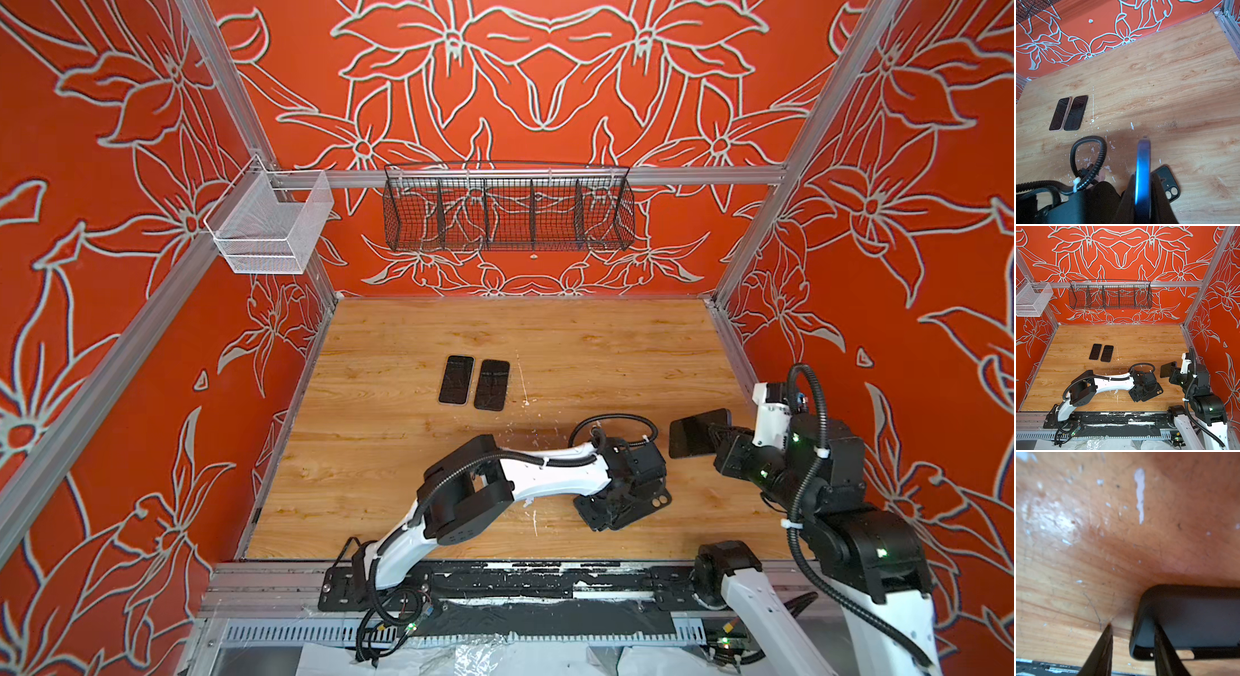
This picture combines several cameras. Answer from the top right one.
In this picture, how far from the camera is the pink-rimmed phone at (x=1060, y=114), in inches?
22 in
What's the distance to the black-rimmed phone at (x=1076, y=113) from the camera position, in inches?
21 in
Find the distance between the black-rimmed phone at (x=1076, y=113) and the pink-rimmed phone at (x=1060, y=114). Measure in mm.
88 mm
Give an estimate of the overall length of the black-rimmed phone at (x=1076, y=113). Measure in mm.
149 mm
